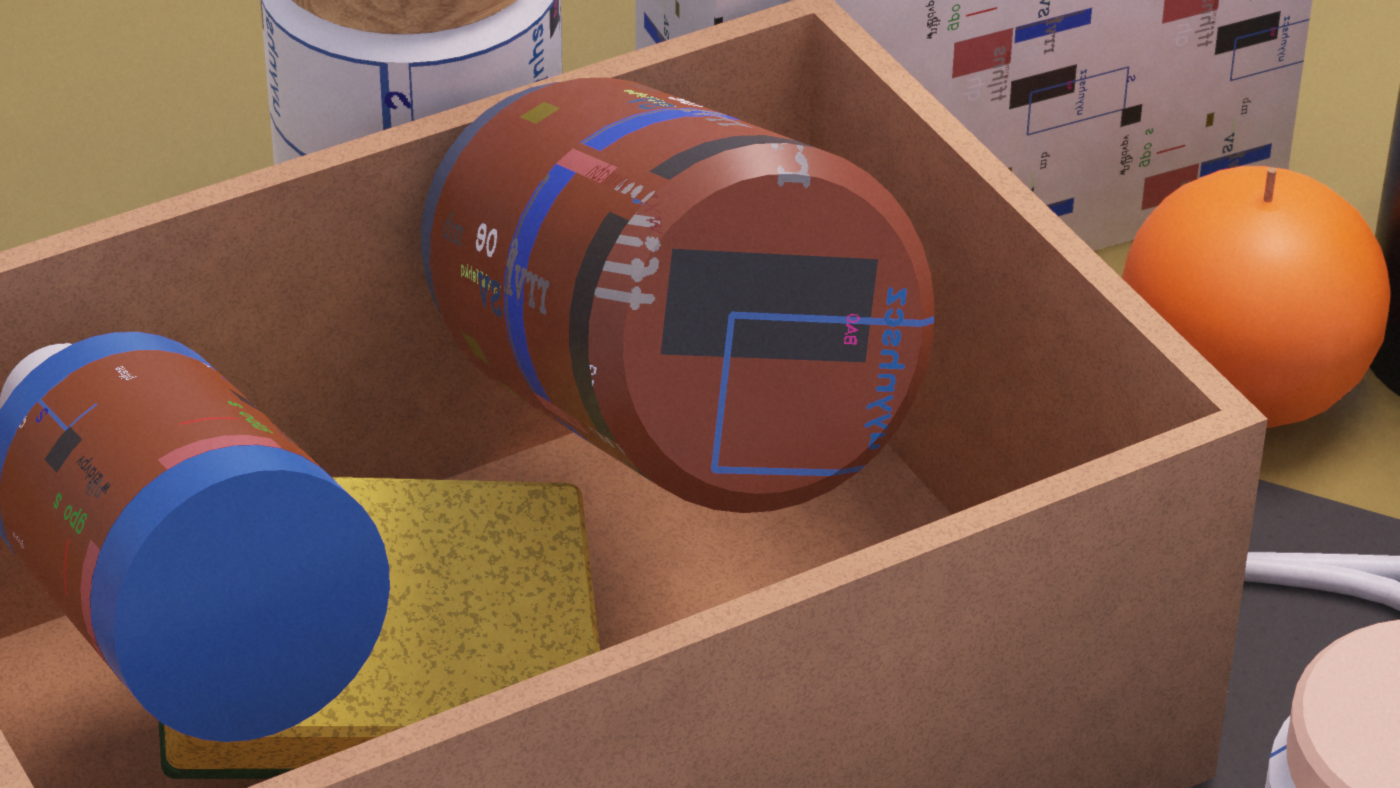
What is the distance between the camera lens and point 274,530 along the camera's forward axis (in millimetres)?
771

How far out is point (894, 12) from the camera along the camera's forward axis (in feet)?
3.234

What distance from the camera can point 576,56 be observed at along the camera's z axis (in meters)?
1.152

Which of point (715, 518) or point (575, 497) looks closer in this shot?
point (575, 497)

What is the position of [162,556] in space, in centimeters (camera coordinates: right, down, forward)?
(-11.3, 3.4, 76.0)

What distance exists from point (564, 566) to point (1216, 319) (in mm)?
201

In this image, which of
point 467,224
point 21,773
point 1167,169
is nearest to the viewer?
point 21,773

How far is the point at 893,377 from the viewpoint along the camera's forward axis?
827 mm

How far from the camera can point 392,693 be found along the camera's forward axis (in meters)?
0.865

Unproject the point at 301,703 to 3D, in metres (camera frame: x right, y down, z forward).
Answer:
(-0.087, 0.068, 0.789)

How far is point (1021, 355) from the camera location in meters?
0.918

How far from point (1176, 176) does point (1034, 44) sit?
0.081m

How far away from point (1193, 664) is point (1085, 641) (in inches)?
1.64

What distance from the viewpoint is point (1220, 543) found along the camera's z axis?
856mm

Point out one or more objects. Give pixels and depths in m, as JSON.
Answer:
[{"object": "bottle", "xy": [187, 536], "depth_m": 0.761}]

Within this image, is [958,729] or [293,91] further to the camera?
[293,91]

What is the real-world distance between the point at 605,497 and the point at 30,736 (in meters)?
0.171

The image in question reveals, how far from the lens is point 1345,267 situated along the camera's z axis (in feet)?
3.207
